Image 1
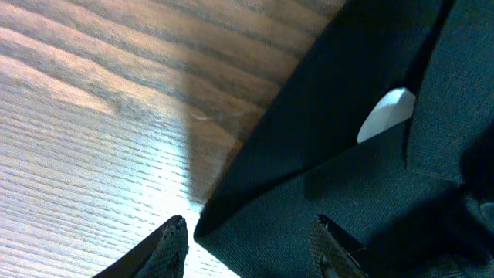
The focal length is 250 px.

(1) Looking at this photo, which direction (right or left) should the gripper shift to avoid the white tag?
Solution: Left.
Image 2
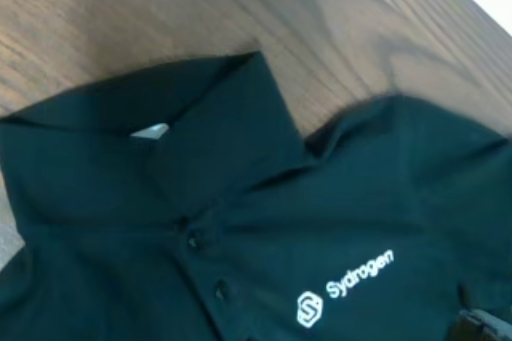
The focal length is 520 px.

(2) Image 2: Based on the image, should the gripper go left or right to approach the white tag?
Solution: Left.
